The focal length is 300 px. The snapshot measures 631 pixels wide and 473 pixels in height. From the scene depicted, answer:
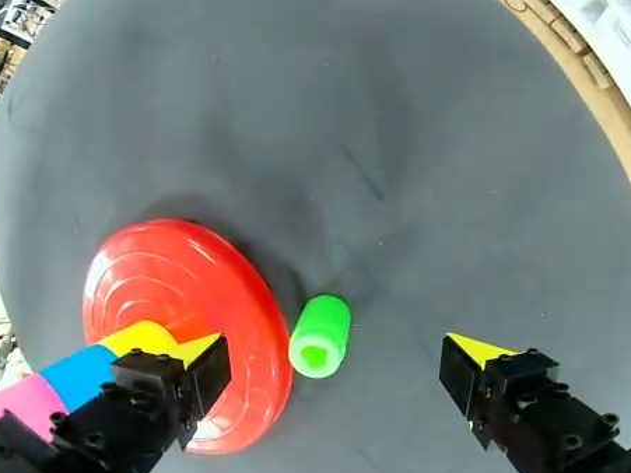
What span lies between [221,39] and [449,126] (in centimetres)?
17.0

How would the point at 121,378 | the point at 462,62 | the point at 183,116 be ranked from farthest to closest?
the point at 183,116 → the point at 462,62 → the point at 121,378

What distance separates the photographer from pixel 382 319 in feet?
0.530

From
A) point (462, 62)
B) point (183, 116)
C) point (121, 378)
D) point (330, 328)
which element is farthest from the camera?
point (183, 116)

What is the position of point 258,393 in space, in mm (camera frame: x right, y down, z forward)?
(-35, 91, 153)

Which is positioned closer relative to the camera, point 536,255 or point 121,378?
point 121,378

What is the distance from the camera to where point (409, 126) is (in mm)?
156

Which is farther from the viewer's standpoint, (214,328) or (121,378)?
(214,328)

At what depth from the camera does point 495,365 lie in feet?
0.211

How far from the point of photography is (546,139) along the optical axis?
140 mm

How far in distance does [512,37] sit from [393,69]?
0.101m

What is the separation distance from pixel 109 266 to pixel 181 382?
0.470 feet

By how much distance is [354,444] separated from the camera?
0.548 feet

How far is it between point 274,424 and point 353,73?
23.7 centimetres

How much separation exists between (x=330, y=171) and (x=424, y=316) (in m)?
0.099

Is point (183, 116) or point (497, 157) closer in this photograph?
point (497, 157)

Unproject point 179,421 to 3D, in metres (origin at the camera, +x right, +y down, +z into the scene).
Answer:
(-0.039, 0.051, 0.065)

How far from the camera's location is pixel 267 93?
0.169 meters

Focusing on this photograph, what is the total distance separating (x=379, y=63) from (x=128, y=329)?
22.0cm

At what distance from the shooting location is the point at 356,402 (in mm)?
166

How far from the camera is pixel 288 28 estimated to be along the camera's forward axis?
0.166 meters

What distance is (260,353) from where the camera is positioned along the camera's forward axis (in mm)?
151

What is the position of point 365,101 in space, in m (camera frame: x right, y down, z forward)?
(0.028, -0.080, 0.160)
